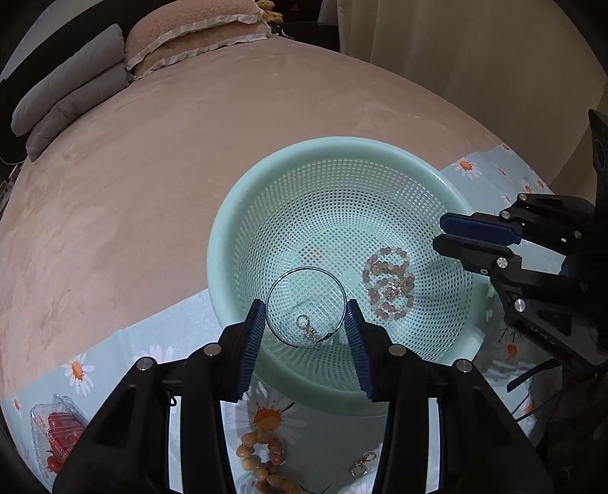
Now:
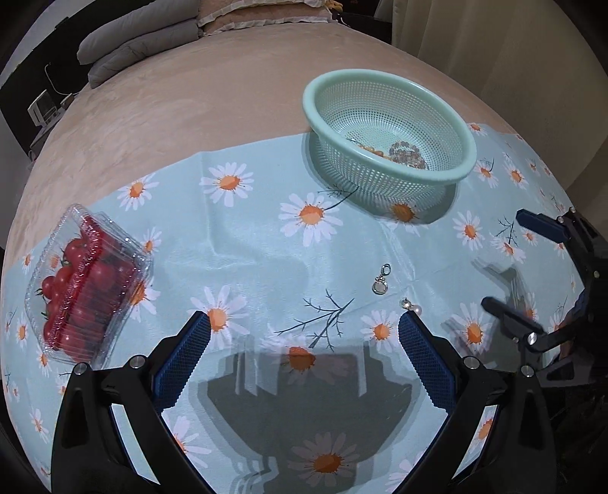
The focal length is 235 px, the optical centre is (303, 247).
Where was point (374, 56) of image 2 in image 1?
[324, 77]
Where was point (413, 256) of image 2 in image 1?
hidden
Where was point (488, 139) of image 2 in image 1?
[483, 180]
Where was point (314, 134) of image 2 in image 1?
hidden
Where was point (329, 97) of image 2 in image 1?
[259, 215]
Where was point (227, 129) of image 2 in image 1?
[139, 277]
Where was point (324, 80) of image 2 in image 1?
[242, 197]
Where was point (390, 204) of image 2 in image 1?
hidden
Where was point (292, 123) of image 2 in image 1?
hidden
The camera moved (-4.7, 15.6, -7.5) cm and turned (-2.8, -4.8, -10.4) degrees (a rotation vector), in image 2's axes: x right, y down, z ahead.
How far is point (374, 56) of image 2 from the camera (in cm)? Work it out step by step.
In image 1: (324, 77)
Lens distortion: too large to triangulate
Depth ≈ 49.9 cm
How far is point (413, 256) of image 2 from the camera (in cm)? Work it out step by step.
In image 1: hidden, so can't triangulate
Depth ≈ 22.2 cm
